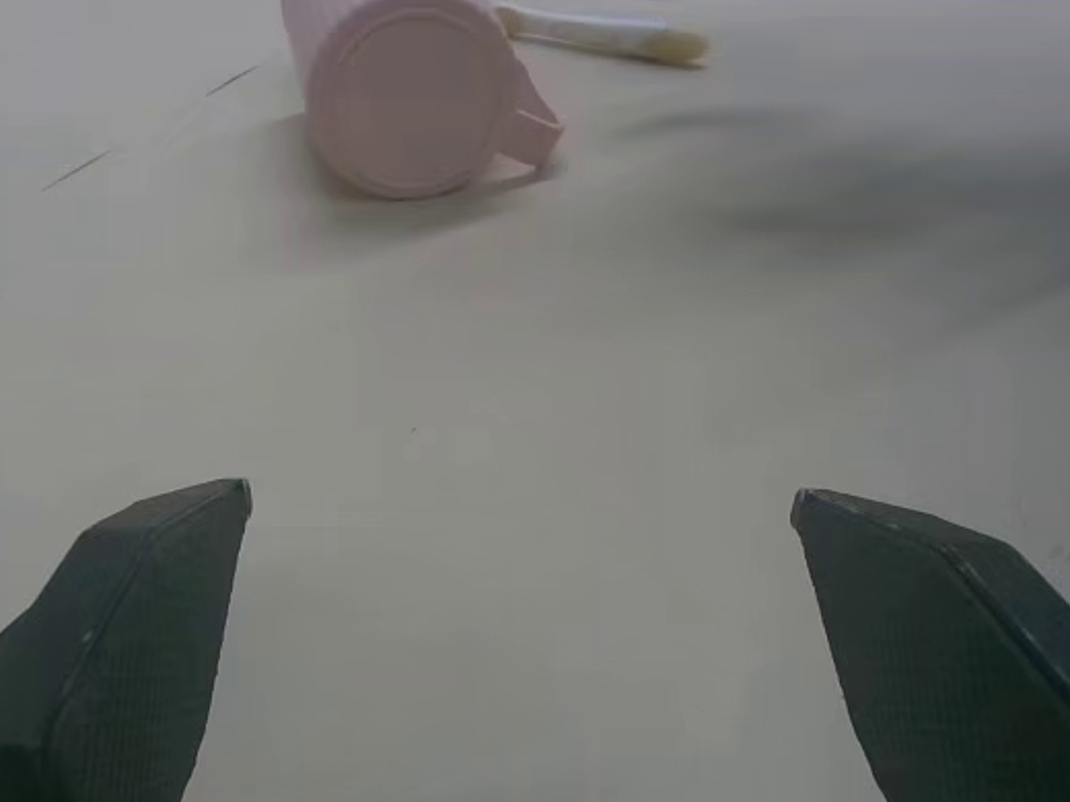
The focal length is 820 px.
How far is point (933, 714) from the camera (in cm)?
7.3
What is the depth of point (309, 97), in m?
0.250
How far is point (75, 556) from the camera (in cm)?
7.1
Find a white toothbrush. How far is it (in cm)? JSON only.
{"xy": [618, 38], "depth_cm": 34.8}
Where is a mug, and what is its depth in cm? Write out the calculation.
Pixel: (416, 85)
Edge pixels: (304, 93), (511, 48)
Size in the image = sqrt((511 - 304)**2 + (93 - 48)**2) = 212 px
True size ~ 6.6 cm
Distance from the camera = focal length * true size / size in the image = 820 * 6.6 / 212 = 25.5 cm
